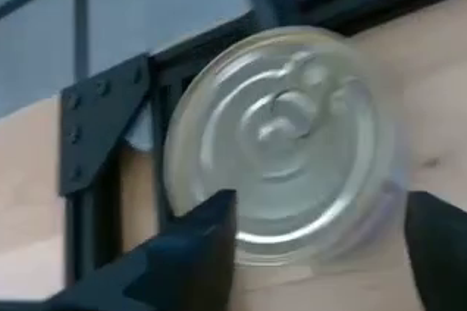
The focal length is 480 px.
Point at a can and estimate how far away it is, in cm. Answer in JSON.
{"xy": [284, 135], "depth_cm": 17.4}
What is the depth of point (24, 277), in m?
0.258
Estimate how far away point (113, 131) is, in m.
0.232
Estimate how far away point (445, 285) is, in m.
0.087
